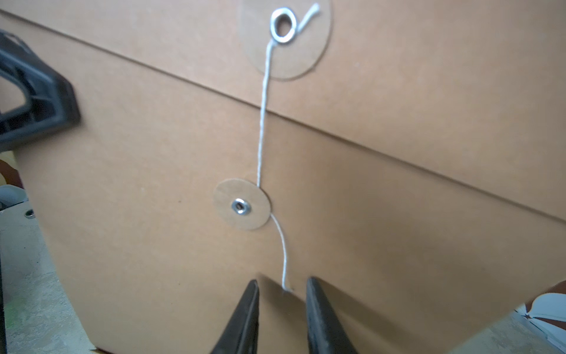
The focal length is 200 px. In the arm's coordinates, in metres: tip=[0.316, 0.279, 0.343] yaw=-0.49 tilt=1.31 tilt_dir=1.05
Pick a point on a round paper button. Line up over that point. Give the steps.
Round paper button: pixel (241, 208)
Where the gripper would land: (283, 290)
Error right in the image ≈ -0.022 m
Error up in the image ≈ 0.016 m
Image right, in the arm's axes = (cos(yaw), sin(yaw)) = (cos(-0.49), sin(-0.49)) = (0.882, -0.471)
Image up, in the arm's axes = (-sin(yaw), cos(yaw)) = (0.471, 0.882)
Move = error right · image right + error up · image up = -0.022 · (0.882, -0.471) + 0.016 · (0.471, 0.882) = (-0.012, 0.024) m
New position = tip + move = (0.316, 0.279) + (-0.012, 0.024) = (0.304, 0.303) m
Length of the move = √((-0.012)² + 0.024²) = 0.027 m
Already lined up (within 0.02 m)? 0.027 ≥ 0.02, so no
